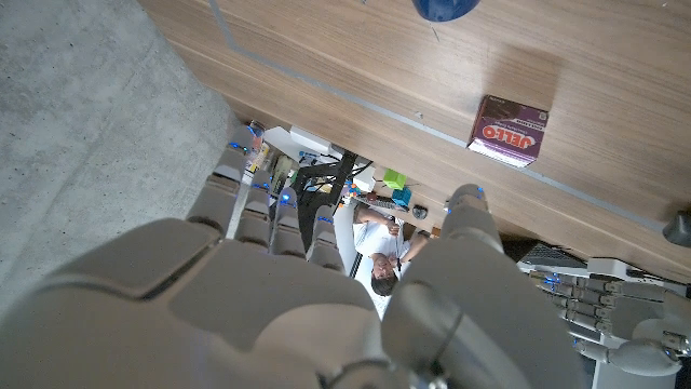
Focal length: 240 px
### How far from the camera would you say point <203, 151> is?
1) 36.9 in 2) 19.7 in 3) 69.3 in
1)

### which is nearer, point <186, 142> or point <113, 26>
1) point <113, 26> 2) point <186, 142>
1)

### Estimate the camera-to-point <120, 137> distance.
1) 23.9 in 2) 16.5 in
1)

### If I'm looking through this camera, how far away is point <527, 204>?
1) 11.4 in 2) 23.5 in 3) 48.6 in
2)

